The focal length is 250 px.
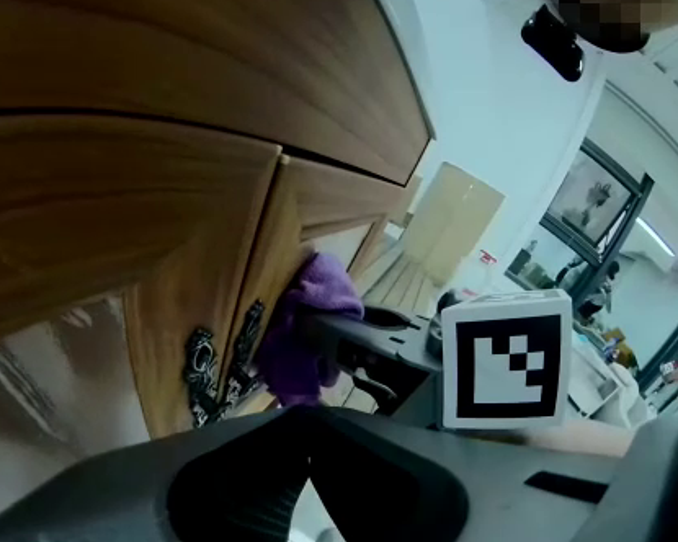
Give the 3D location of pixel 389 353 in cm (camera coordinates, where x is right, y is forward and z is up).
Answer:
(3.1, 14.3, -4.9)

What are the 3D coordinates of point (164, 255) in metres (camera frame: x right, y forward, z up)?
(-0.055, 0.067, 0.006)

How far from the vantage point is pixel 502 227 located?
203.0cm

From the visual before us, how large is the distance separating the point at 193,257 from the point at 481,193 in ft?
7.97

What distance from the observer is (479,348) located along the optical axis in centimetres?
11.3

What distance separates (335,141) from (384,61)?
0.170 feet

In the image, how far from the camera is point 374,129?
147 mm

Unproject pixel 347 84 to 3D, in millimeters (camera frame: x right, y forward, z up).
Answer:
(6, 95, 82)

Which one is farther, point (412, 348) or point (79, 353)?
point (412, 348)

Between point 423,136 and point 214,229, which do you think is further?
point 423,136

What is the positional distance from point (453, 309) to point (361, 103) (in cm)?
11.4

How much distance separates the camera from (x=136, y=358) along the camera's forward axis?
7.5cm

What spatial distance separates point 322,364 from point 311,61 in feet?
0.69

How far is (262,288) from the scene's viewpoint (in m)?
0.14

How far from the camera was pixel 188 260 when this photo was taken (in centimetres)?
7.5

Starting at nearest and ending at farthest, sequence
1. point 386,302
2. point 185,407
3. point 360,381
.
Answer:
point 185,407
point 360,381
point 386,302

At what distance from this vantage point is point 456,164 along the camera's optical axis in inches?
80.41

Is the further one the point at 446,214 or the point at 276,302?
the point at 446,214

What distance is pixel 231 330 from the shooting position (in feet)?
0.42

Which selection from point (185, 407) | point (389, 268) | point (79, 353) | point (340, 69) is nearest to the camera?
point (79, 353)

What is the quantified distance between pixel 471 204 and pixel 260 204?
93.85 inches

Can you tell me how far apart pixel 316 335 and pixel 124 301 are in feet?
0.45

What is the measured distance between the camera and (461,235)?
7.093ft
